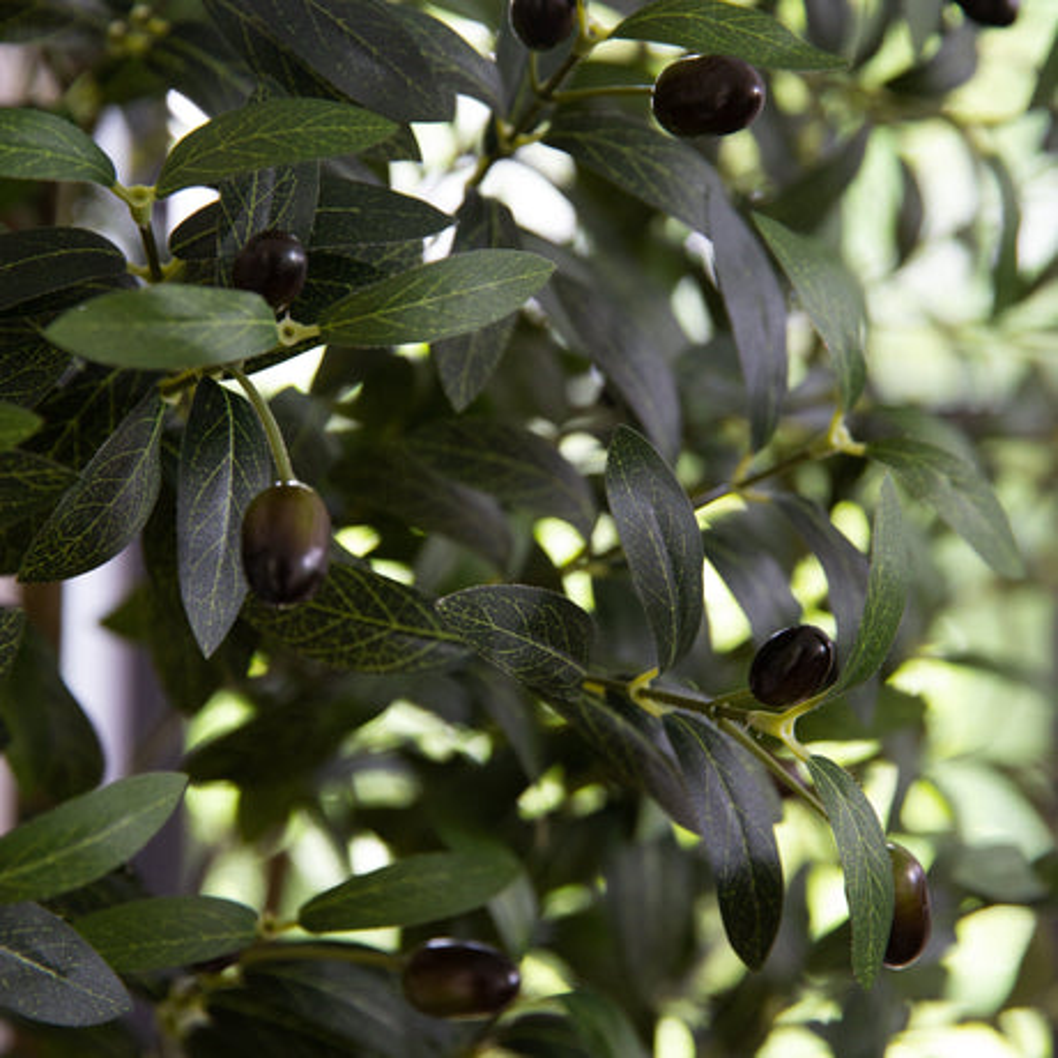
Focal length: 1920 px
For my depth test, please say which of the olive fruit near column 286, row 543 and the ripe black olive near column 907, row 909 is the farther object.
the ripe black olive
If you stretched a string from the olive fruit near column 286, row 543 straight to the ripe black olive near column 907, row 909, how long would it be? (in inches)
6.0in
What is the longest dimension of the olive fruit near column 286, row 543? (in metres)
0.021m
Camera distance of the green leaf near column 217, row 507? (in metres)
0.365m
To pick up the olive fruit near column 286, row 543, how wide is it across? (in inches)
0.6in
